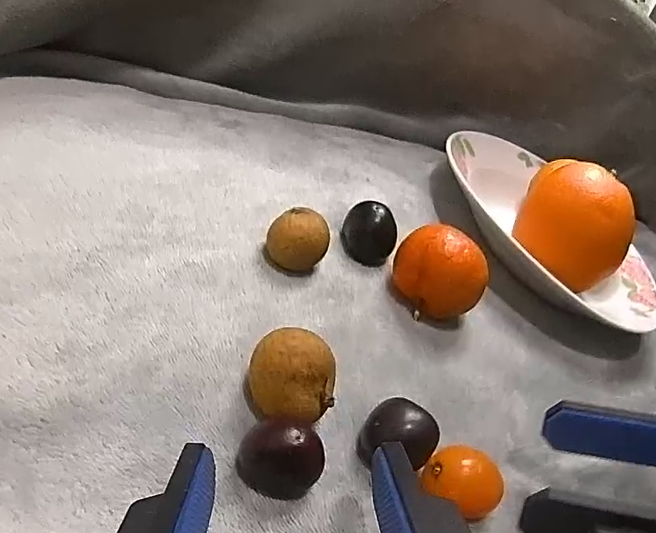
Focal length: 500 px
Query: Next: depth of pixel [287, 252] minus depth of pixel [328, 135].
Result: roughly -0.108 m
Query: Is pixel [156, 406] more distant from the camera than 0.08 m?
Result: yes
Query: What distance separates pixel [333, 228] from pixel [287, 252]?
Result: roughly 0.047 m
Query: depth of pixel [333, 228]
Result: roughly 0.233 m
